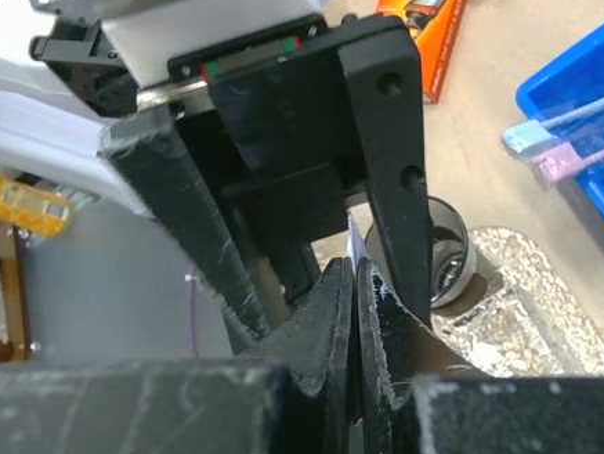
How far off is pixel (x=473, y=176) from whoever took this picture? Use inches.
Answer: 19.4 inches
How far off is pixel (x=296, y=139) from whoever took this picture? Use inches.
Answer: 7.0 inches
How far off is pixel (x=51, y=296) from whoever took this picture? Use inches.
Answer: 33.1 inches
How far off is pixel (x=3, y=287) from whoever took this picture? Use inches.
Answer: 35.5 inches
How far off is pixel (x=389, y=291) from whoever took this picture? Use inches.
Answer: 4.4 inches
